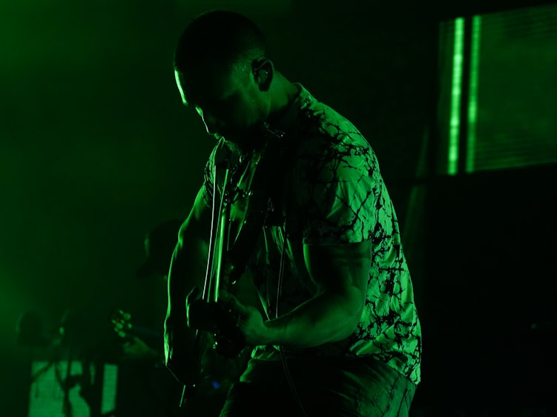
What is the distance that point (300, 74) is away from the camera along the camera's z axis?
464 inches

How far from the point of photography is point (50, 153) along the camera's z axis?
1297cm

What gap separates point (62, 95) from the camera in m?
13.0

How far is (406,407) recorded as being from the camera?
4.06 m

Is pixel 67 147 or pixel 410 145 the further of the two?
pixel 67 147

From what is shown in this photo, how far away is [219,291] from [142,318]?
9365 millimetres

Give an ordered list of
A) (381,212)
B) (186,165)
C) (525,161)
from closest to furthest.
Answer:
(381,212) → (525,161) → (186,165)

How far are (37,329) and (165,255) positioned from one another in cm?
204

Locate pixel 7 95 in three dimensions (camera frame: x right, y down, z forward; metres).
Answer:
(-2.12, -0.88, 13.09)

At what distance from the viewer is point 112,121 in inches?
505

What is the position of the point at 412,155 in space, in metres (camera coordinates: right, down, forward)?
(0.88, -0.34, 10.91)

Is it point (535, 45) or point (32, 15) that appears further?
point (32, 15)

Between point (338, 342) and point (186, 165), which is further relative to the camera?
point (186, 165)

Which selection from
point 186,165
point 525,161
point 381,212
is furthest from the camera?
point 186,165

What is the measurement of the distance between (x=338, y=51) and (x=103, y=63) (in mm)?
2281

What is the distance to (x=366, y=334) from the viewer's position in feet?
12.6

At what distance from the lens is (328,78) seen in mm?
11514

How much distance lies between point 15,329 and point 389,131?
3.67m

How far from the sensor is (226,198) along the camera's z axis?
400cm

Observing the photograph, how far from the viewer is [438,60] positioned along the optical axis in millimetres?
10893

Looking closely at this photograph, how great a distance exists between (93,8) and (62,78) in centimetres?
60

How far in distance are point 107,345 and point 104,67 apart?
2505 millimetres

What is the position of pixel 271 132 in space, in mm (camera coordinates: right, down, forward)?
(-17, -173, 3822)
